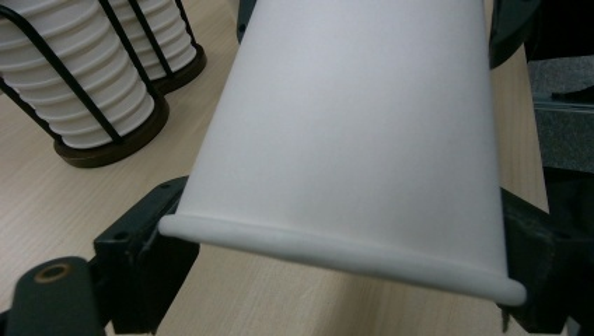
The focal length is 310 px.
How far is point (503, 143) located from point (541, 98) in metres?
1.15

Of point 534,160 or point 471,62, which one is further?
point 534,160

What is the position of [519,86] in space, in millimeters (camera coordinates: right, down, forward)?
(180, -67, 245)

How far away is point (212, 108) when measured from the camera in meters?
0.29

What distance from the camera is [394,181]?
0.166 ft

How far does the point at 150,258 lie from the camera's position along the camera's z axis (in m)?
0.07

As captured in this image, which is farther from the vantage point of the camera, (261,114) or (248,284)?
(248,284)

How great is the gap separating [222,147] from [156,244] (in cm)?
2.6

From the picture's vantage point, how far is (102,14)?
0.768 ft

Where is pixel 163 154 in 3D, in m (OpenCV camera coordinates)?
(-0.115, -0.012, 0.260)

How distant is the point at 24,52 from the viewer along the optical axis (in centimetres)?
20.0

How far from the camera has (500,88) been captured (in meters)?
0.25

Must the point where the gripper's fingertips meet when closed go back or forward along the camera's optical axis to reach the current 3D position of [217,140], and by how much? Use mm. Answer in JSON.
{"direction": "back", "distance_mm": 47}

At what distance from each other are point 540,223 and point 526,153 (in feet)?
0.57

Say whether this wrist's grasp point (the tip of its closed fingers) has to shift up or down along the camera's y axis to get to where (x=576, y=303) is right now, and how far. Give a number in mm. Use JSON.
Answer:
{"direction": "down", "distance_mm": 19}

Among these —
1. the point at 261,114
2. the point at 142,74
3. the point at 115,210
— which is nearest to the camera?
the point at 261,114

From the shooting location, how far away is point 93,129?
246 mm

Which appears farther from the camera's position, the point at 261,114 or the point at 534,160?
the point at 534,160

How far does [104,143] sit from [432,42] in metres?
0.27

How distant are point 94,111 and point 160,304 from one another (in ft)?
0.72

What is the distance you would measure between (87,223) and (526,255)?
0.26 m

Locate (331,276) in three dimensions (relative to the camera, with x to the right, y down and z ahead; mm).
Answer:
(19, 60, 167)

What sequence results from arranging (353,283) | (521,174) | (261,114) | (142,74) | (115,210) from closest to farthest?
(261,114), (353,283), (521,174), (115,210), (142,74)

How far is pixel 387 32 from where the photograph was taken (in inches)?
2.43

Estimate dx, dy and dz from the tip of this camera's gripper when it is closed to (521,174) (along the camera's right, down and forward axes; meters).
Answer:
(0.133, -0.004, 0.077)

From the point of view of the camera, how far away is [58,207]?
0.24 metres

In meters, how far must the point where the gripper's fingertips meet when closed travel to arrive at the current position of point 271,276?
0.08
